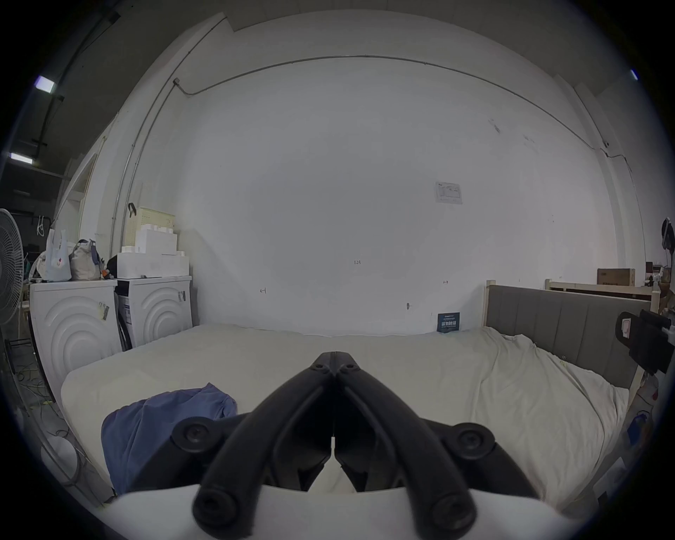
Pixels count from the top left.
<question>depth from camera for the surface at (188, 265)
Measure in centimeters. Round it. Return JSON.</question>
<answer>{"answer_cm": 126}</answer>
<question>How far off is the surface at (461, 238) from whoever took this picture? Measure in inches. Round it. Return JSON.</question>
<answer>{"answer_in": 48}</answer>
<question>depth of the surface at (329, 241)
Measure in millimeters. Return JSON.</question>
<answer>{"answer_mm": 1275}</answer>
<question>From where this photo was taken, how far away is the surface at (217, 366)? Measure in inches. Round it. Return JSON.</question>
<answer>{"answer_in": 25}</answer>
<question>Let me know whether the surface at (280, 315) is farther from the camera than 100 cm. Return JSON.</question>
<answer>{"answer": true}</answer>
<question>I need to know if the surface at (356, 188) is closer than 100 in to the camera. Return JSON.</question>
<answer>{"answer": true}</answer>
